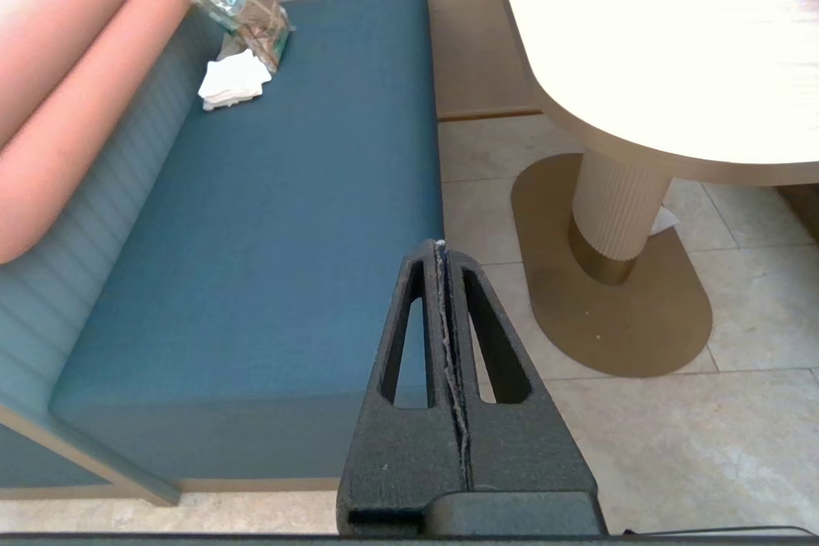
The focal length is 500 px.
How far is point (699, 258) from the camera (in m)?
1.218
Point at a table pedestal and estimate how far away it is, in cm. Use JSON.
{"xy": [621, 305], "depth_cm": 113.4}
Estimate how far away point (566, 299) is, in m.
1.166
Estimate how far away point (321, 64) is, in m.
1.092
